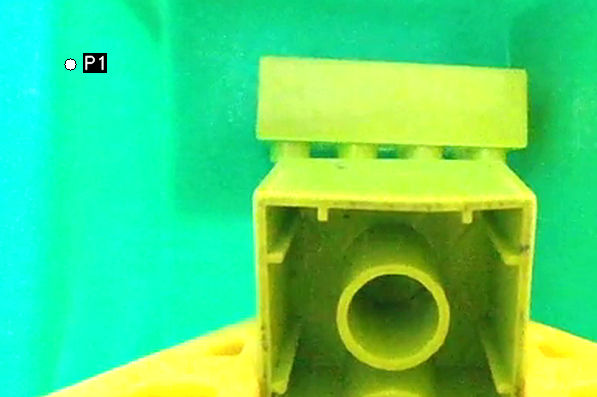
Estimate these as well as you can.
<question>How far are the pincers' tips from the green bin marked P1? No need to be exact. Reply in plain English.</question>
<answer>About 7 centimetres.</answer>
